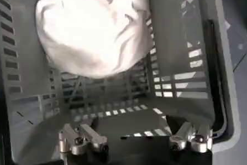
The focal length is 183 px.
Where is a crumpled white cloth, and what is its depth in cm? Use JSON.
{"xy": [94, 21], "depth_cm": 35.6}
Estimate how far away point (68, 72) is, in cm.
38.4
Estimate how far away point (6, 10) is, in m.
0.249
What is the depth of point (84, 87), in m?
0.423
